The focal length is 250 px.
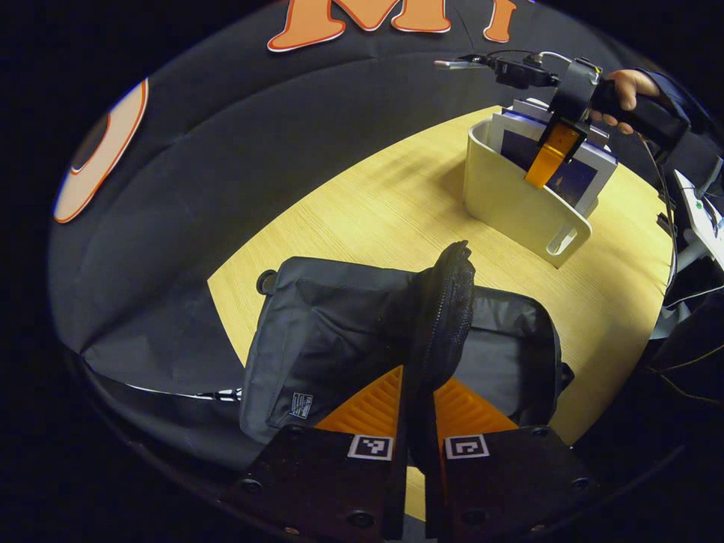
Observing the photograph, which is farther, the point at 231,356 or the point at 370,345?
the point at 231,356

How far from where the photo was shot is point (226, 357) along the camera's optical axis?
0.602m

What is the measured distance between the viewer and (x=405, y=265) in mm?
410

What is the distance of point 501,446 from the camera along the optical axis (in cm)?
4.9

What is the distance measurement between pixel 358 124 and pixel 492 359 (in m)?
0.557

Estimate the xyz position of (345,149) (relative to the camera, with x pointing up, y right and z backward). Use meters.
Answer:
(0.312, -0.049, -0.486)

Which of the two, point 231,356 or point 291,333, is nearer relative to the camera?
point 291,333

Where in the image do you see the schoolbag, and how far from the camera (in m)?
(348, 339), 0.292 m

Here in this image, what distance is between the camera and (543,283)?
0.324 meters

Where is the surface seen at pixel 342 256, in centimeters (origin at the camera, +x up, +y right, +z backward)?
(3.3, -3.7, -45.4)

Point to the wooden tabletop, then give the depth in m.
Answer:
(393, 204), 0.480 m

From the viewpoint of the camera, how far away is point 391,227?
45.4 cm

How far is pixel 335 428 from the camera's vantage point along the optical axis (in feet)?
0.255

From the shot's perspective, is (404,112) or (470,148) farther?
(404,112)

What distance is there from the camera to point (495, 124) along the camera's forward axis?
23.0 centimetres

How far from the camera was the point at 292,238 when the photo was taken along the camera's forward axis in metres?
0.510

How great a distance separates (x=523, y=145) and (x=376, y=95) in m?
0.328

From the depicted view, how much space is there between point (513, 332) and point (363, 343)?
0.667 feet

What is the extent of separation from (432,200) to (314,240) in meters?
0.260
